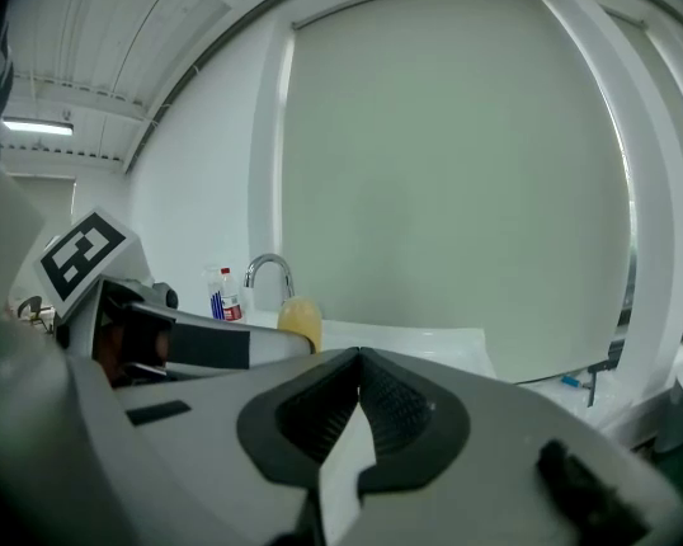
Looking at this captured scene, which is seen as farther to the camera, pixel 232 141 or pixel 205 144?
pixel 205 144

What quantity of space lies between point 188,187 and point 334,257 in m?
1.009

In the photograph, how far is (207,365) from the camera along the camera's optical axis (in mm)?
76

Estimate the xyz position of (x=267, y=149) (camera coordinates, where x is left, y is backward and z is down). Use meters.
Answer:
(0.350, -0.746, -0.555)

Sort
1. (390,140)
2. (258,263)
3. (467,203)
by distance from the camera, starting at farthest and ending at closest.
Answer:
1. (390,140)
2. (467,203)
3. (258,263)

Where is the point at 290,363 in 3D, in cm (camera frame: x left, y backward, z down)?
(2.4, -8.5, 4.2)

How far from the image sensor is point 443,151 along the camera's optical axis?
53.6cm

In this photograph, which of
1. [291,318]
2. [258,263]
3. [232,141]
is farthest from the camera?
[232,141]

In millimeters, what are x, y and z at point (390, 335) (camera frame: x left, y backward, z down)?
(-131, -503, 173)

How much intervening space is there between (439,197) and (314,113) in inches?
26.85

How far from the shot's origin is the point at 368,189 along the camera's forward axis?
66.6 centimetres

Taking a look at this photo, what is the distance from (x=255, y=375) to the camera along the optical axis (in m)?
0.071

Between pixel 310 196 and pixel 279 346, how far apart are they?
2.515 ft

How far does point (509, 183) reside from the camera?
46.4 centimetres

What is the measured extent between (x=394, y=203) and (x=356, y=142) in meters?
0.301

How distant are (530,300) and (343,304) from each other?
0.712m

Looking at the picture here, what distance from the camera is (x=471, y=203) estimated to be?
53.3cm

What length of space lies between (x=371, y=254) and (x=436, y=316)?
13.03 inches

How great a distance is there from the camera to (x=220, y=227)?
2.579 ft

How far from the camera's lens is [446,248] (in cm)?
59.2

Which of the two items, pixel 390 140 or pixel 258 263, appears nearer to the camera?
pixel 258 263

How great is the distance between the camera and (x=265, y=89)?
26.22 inches

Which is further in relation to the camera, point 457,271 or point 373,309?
point 373,309
